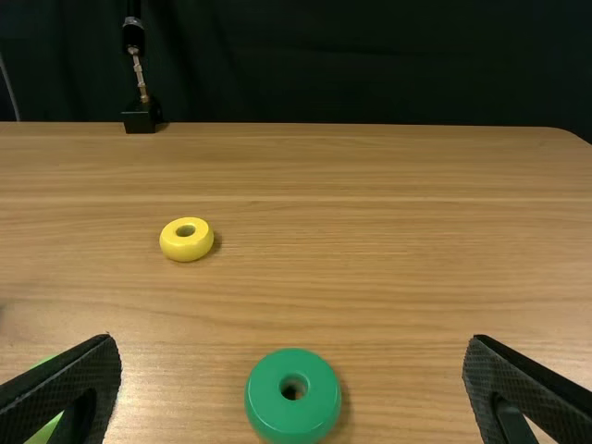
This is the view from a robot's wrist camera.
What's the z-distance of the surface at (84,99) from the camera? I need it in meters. 0.698
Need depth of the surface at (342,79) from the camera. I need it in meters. 0.654
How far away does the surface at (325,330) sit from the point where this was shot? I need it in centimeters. 27.1
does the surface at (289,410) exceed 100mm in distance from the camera yes
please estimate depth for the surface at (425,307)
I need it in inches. 11.4
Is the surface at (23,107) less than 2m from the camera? yes
